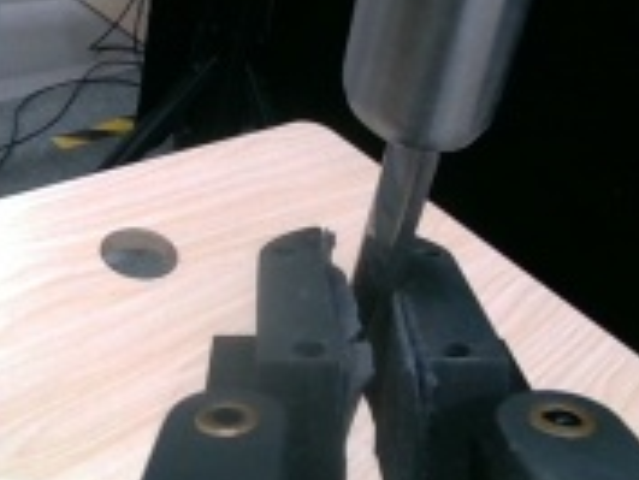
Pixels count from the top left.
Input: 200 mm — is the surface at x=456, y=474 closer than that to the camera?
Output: yes
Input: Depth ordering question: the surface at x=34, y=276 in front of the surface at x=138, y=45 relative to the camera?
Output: yes
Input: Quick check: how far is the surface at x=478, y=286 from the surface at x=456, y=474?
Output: 494 mm
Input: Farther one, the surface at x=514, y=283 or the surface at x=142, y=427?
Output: the surface at x=514, y=283
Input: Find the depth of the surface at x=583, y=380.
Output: 519 mm
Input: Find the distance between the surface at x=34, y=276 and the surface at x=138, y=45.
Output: 1651 mm
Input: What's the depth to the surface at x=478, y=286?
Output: 565 mm
